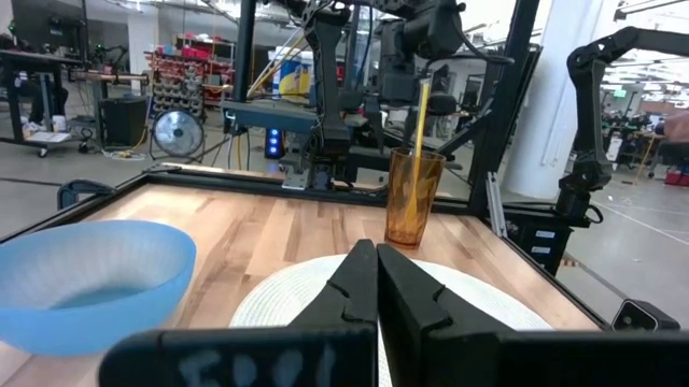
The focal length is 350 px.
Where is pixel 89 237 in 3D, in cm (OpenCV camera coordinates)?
(-24.6, 3.6, 32.9)

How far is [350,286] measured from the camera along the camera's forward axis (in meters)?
0.075

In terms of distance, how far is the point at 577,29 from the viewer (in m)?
2.959

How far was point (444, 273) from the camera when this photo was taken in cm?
43.6

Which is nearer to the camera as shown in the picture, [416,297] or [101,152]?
[416,297]

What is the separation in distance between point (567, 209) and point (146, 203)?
0.842 metres

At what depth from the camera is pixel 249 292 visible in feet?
1.173

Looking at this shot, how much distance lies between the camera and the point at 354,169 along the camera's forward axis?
2.710 ft

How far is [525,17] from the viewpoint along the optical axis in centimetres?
59.3

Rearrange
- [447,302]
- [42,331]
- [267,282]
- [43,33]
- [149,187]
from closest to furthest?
[447,302]
[42,331]
[267,282]
[149,187]
[43,33]

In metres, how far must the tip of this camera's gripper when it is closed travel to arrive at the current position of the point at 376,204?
0.557

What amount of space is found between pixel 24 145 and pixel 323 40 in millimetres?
3824

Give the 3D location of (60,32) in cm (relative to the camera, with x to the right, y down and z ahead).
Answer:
(-278.9, -162.6, 336.0)

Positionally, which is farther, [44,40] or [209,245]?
[44,40]

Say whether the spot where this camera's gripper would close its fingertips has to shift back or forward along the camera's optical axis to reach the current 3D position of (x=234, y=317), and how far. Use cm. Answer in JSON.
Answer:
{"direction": "forward", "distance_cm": 20.5}

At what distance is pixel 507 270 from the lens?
492 millimetres

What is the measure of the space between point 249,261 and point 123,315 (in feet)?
0.571

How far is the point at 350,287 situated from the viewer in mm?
74

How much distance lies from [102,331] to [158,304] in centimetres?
3.8

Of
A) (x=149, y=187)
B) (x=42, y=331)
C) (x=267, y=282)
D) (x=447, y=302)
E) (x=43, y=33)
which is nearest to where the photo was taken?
(x=447, y=302)

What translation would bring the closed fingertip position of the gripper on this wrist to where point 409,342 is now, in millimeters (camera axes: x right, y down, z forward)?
(2, 10, -40)

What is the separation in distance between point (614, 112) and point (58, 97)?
6158 millimetres

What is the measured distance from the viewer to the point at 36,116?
341.6 centimetres

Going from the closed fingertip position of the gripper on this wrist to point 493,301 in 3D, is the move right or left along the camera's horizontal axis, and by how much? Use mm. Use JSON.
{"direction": "right", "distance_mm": 154}

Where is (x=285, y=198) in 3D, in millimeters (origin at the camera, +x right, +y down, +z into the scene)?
(-110, -2, 627)

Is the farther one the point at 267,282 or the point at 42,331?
the point at 267,282

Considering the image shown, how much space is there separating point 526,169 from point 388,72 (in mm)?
3330
